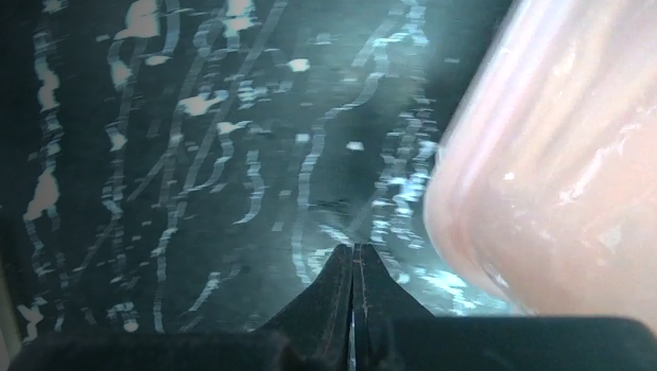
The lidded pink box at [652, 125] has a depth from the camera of 8.6 inches.
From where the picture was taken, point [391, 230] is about 9.5 inches away.
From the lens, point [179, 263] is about 10.1 inches away.
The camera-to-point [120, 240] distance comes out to 10.1 inches.
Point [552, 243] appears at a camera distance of 9.3 inches.
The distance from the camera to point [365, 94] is 9.1 inches.
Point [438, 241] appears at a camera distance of 9.5 inches.
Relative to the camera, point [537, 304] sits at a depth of 9.6 inches.
